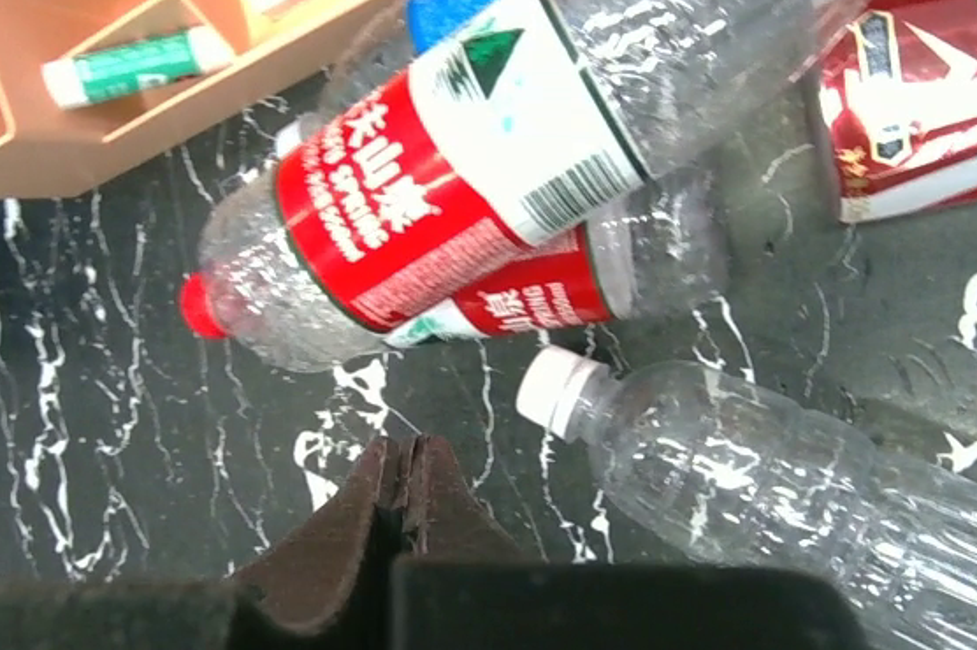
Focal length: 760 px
Input: Annotating this image, I draw a line starting at the gripper and ending at the bottle @ x=612, y=65. Does it head right or left?
Output: Right.
Input: Suppose the bottle @ x=612, y=65 was the goal and the gripper had been traveling to the right as the camera sees it. Has it stopped short or overshot?
Output: Stopped short.
